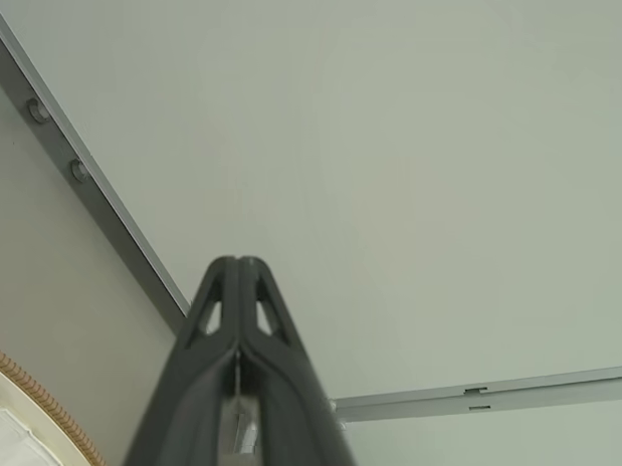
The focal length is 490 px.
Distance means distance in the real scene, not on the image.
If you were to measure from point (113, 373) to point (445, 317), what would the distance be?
1.652 feet

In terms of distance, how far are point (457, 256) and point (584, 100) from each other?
23.9 centimetres

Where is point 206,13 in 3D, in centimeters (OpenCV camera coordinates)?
(-11.3, -24.0, 52.9)

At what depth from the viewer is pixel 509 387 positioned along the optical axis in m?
0.873

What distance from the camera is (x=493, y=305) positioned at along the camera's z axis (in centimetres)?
75.6

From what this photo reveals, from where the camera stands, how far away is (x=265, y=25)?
53.5 centimetres

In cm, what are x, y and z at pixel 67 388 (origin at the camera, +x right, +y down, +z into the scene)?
(-31.3, 20.3, 59.1)

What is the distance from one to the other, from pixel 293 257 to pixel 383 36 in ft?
1.050

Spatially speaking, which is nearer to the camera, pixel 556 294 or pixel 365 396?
pixel 556 294

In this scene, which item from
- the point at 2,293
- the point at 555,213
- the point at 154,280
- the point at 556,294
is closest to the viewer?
the point at 2,293

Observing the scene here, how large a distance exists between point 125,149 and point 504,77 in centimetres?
45.5

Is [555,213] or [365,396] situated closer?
[555,213]

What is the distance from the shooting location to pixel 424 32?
1.755 feet

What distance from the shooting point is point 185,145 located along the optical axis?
0.623 m

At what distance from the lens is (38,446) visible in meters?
0.417

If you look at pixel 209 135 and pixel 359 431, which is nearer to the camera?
pixel 209 135

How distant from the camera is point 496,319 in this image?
0.774 meters

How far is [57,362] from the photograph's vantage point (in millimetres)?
585

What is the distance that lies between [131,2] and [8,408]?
43.8 centimetres

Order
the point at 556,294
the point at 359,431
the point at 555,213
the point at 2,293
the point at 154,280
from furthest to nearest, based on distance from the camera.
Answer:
the point at 359,431 > the point at 154,280 > the point at 556,294 > the point at 555,213 > the point at 2,293

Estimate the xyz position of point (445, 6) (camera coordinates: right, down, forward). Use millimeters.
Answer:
(131, -225, 519)

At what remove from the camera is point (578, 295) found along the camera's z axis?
28.74 inches

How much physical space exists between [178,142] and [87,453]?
1.254 feet
